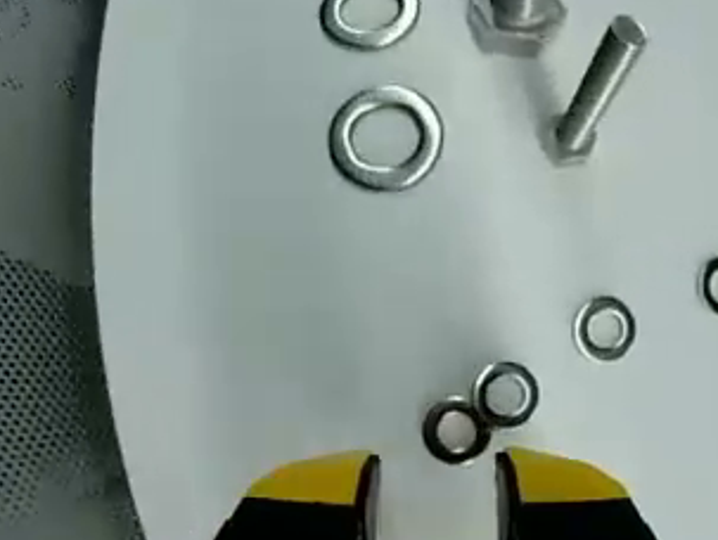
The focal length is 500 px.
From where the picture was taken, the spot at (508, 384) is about 133mm away.
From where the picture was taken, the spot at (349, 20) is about 162mm away.
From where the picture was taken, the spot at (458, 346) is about 137mm away.
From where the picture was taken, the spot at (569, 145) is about 135mm away.
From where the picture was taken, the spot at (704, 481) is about 117mm away.
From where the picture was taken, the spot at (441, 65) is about 153mm away.
